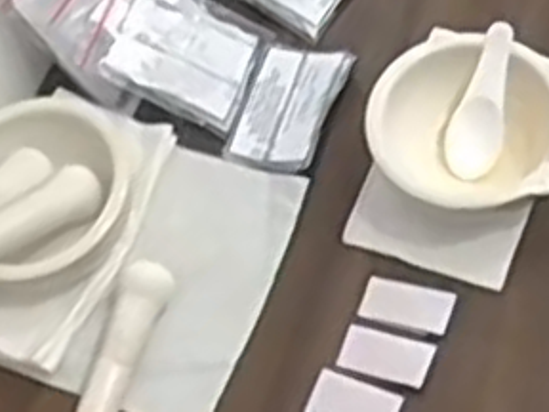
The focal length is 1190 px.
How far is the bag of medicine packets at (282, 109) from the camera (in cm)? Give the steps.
Edge pixels: (313, 51), (262, 168)
Actual span ≈ 6.9 cm
Span in the image = √((313 − 262)² + (168 − 51)²) = 128 px
Depth = focal length × actual span / span in the image = 1190 × 6.9 / 128 = 64.1 cm
